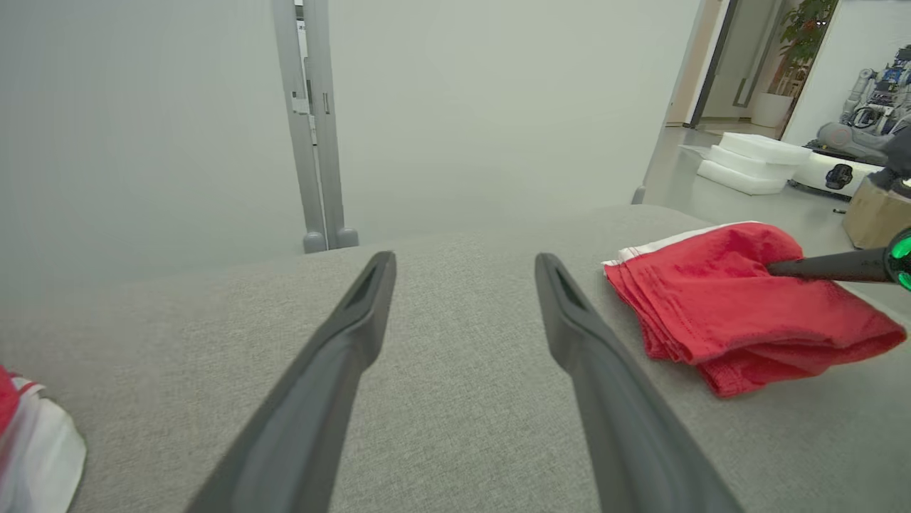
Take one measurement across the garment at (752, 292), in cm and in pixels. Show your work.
Real size ≈ 13.0 cm
Edges: (735, 223), (774, 381)
Size in the image = sqrt((774 - 735)^2 + (381 - 223)^2) = 163 px
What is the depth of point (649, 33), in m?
0.855
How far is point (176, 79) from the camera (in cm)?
50.1
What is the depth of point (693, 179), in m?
2.074
